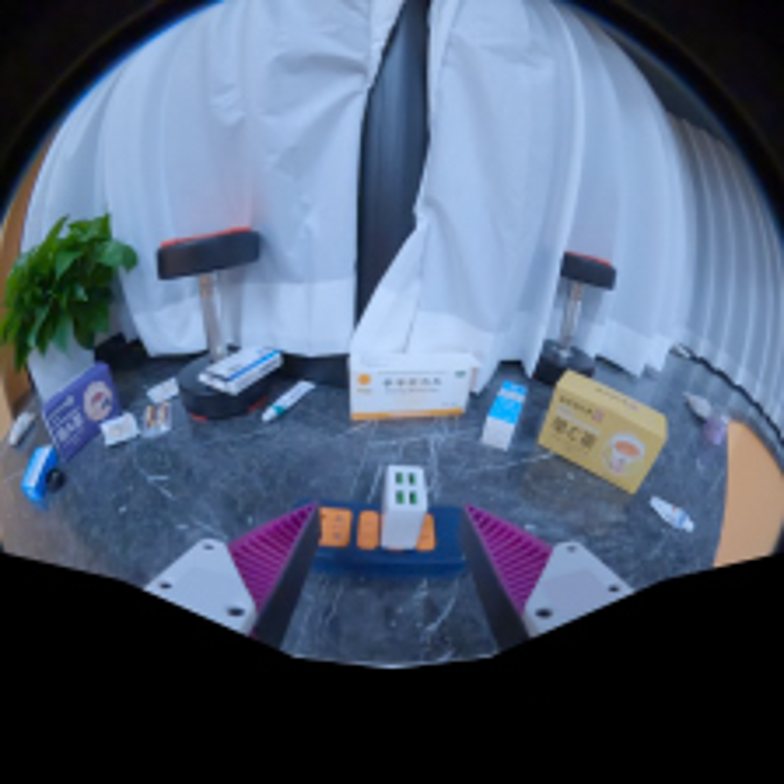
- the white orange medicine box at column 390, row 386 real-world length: 0.170 m
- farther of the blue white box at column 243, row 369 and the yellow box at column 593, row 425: The blue white box
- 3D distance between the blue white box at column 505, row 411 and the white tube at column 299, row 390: 0.322 m
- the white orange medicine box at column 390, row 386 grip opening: 0.084 m
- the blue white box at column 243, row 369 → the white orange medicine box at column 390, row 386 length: 0.207 m
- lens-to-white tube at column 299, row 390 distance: 0.489 m
